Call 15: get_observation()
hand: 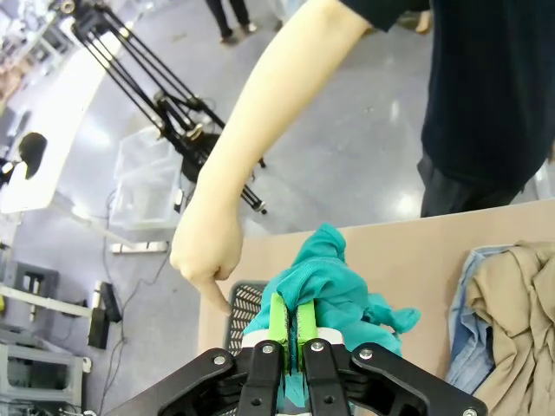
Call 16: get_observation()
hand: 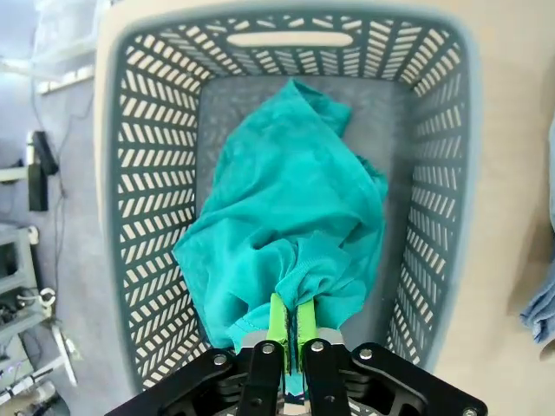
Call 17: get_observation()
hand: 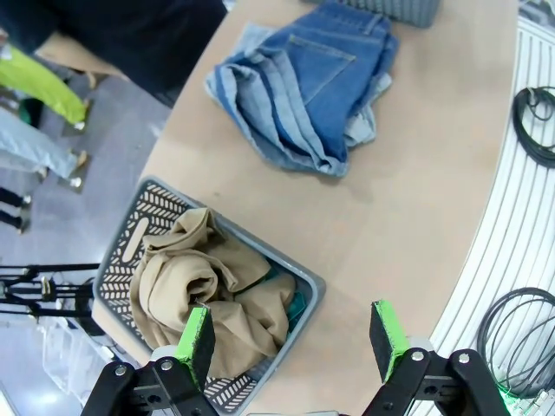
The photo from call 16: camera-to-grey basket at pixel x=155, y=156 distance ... 0.23 m
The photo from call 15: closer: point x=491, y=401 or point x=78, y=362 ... Point x=491, y=401
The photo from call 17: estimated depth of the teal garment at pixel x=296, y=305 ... 0.44 m
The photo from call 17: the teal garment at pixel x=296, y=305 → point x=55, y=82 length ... 2.29 m
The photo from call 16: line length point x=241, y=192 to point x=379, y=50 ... 0.15 m
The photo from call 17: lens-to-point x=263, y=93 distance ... 0.44 m
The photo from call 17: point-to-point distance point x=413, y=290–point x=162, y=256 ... 0.34 m
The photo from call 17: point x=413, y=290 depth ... 0.41 m
